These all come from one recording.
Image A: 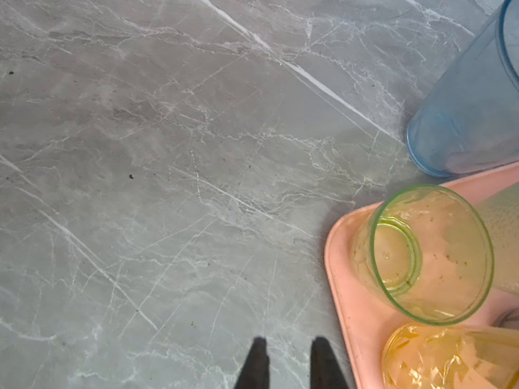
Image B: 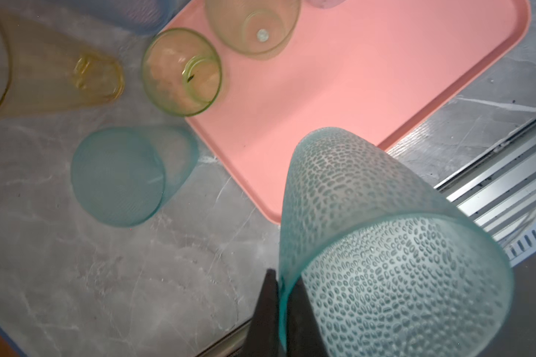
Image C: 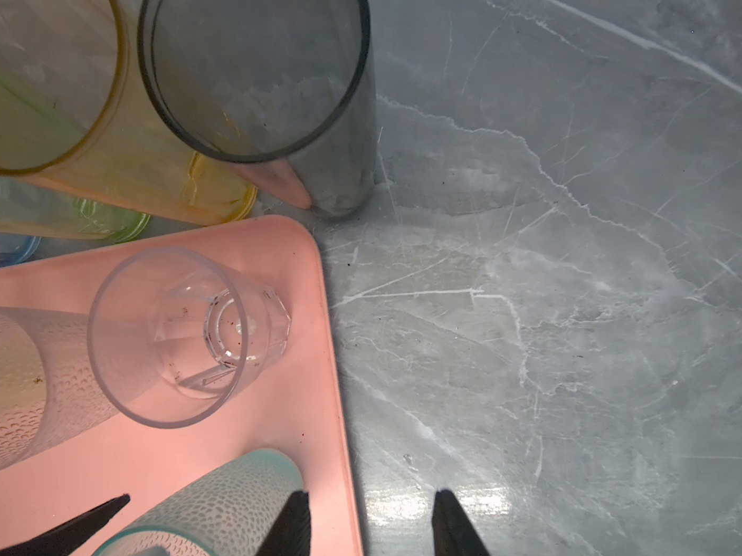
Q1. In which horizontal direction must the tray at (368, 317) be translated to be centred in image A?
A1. left

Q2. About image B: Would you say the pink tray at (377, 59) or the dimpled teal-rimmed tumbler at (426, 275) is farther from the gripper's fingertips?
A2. the pink tray

